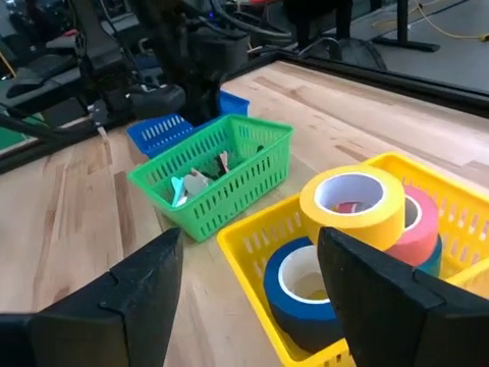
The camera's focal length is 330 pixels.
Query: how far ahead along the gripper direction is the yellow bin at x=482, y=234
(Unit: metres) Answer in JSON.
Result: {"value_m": 0.080}
